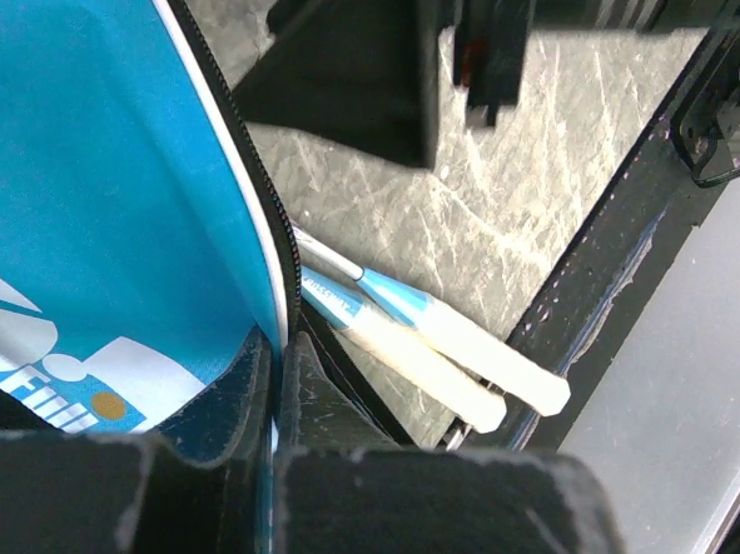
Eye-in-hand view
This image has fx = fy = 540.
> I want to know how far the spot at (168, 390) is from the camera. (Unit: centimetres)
20.9 cm
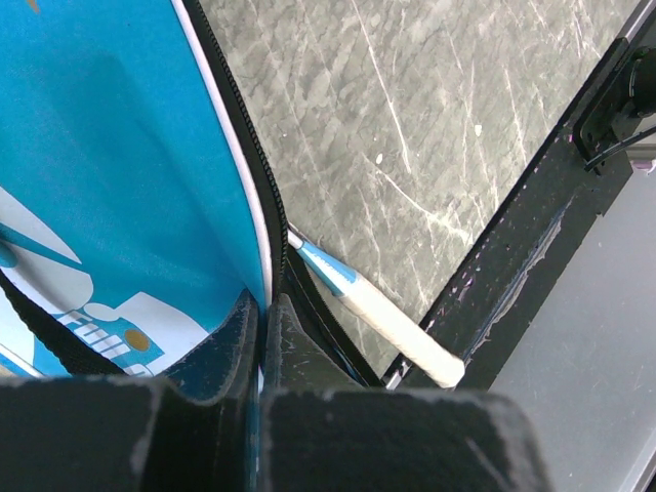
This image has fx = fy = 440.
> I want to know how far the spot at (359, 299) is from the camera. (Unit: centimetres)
34.9 cm
